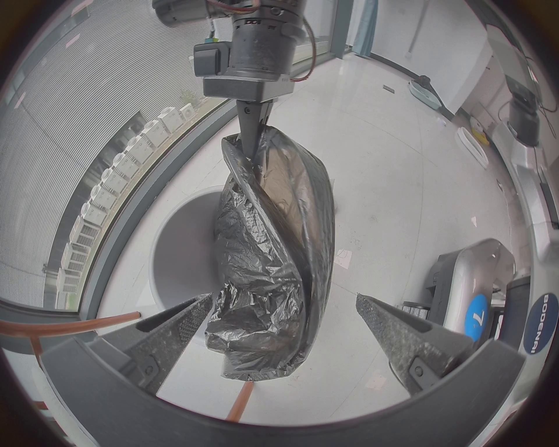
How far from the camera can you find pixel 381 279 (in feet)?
1.28

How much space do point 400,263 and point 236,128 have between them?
83.8 centimetres

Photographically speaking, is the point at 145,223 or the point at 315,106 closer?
the point at 145,223

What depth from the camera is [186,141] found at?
0.52 m

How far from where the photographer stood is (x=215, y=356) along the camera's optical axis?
323 millimetres

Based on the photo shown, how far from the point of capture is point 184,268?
235 millimetres

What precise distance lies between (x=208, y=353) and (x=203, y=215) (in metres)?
0.40

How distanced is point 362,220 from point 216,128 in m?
0.70

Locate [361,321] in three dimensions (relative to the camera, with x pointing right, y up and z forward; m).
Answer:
(0.237, -0.281, 0.354)

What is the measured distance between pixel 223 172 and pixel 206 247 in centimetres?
33.8

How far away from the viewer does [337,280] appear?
39.6 cm

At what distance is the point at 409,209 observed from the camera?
46.6 cm

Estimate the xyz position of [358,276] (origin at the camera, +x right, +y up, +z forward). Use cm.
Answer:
(23.4, -15.5, 39.7)

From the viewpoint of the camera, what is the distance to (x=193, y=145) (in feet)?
1.74

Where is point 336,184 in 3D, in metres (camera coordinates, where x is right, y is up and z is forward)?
(0.199, 0.135, 0.496)

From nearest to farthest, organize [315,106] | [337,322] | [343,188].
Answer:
[337,322], [343,188], [315,106]

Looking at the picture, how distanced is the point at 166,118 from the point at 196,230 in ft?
1.90

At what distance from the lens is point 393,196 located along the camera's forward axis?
0.48 metres

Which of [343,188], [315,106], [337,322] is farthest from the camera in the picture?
[315,106]

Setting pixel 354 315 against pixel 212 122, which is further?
pixel 212 122

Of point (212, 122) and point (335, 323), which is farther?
point (212, 122)

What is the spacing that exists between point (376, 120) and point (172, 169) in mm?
1033

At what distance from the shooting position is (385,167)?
0.53 m
